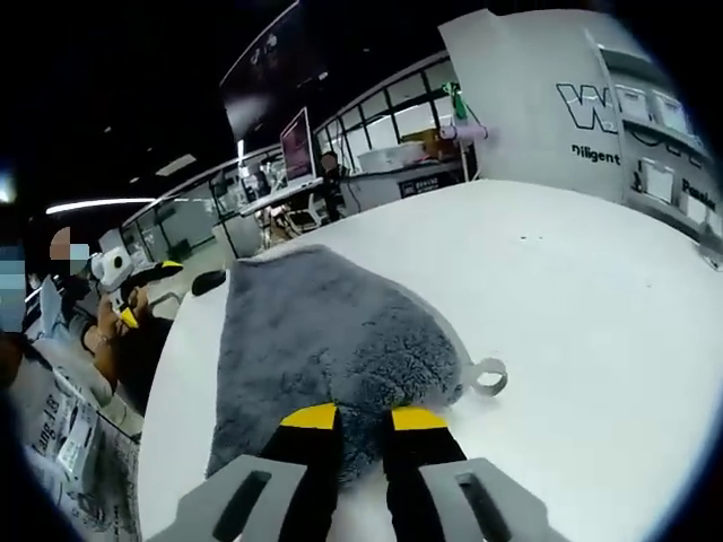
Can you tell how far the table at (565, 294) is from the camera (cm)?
18.2 cm.
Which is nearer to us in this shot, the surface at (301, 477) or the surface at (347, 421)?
The surface at (301, 477).
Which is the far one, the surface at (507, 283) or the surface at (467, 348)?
The surface at (507, 283).
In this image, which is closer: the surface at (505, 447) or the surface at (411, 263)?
The surface at (505, 447).
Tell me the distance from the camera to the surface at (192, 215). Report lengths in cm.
489.7 cm.
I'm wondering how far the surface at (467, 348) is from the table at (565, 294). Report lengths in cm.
13.6 cm.
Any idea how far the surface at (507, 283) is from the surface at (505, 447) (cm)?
17.9 cm.
